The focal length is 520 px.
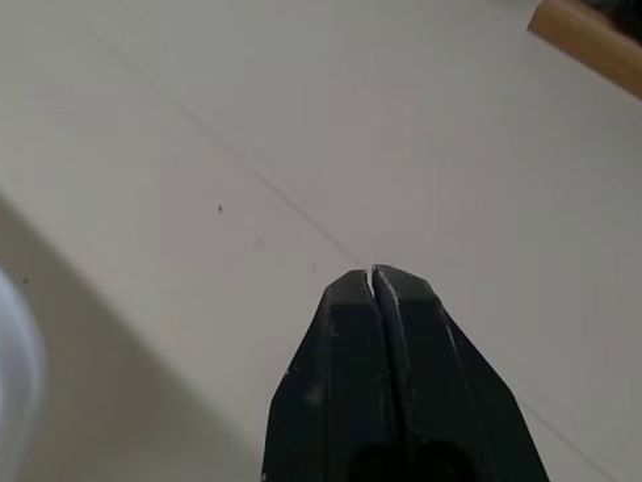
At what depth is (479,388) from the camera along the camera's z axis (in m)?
0.067

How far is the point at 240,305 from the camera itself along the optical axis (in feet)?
0.640

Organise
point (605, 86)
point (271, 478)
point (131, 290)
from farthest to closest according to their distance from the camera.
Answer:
point (605, 86), point (131, 290), point (271, 478)

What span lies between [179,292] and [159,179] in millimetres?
58

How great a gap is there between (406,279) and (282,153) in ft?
0.572

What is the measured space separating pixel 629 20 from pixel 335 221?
0.250 meters

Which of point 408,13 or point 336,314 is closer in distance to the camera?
point 336,314

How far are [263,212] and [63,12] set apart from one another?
17.1cm

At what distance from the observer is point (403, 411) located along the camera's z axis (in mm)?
64

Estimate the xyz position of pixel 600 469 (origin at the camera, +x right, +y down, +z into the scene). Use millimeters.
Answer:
(102, 83, 187)

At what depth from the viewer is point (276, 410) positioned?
0.065 m

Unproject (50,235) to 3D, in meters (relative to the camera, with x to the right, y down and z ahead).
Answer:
(-0.104, -0.002, 0.196)

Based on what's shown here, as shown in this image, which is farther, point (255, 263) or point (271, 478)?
point (255, 263)

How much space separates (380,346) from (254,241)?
0.148 metres

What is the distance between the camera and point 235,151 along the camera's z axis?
24.2 centimetres

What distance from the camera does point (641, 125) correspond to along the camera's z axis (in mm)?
323

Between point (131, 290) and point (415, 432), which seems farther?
point (131, 290)

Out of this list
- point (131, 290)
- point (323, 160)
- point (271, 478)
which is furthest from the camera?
point (323, 160)

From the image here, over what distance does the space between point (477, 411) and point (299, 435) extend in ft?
0.072

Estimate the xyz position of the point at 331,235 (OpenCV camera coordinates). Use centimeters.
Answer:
(0.5, -0.2, 22.4)

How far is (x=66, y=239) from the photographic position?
19.7 cm

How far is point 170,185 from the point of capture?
22.3 centimetres

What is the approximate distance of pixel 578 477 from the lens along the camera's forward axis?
0.184 metres
